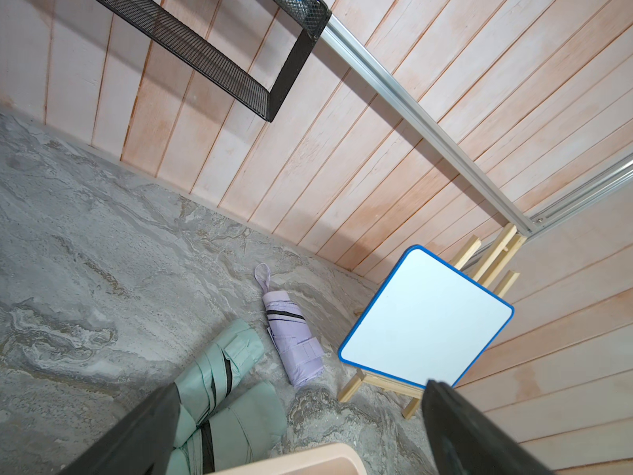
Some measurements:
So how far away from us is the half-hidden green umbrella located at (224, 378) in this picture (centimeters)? around 33.7 cm
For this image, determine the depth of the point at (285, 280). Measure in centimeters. around 57.2 cm
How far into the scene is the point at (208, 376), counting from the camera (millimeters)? around 326 mm
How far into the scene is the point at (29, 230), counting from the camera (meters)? around 0.323 m
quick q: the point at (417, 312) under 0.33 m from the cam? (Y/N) N
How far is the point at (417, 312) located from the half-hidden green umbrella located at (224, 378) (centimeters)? around 30.4 cm
